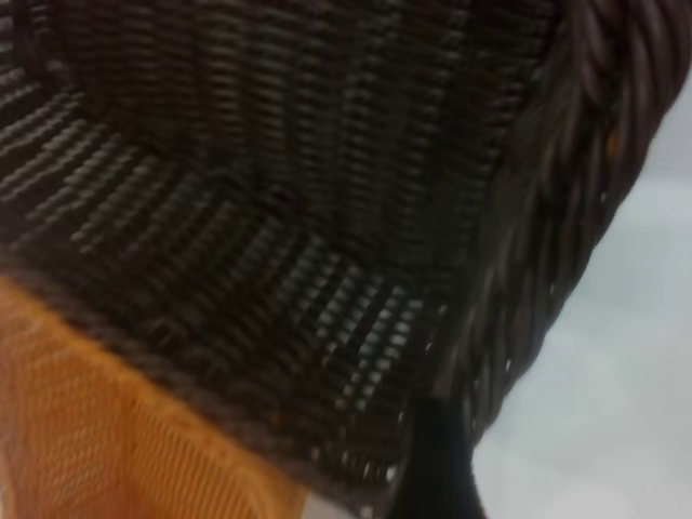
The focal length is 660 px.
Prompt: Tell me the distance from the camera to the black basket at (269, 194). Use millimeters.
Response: approximately 304 mm

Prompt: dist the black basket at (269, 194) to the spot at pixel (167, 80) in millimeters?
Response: approximately 72 mm

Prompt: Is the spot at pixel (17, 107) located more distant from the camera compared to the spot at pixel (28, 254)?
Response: yep

